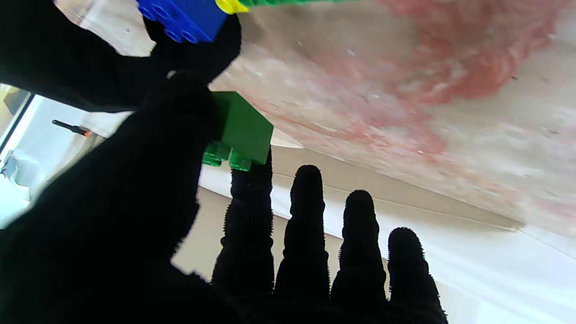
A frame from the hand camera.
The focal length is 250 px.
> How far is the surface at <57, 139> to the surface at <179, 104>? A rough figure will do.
The distance is about 254 cm.
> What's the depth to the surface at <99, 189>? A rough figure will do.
5 cm or so.
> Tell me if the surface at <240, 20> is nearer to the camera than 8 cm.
No.
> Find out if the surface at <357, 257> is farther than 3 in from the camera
Yes.
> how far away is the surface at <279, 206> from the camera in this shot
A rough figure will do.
The surface at <279, 206> sits about 45 cm away.
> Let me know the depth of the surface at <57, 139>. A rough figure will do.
188 cm, roughly.
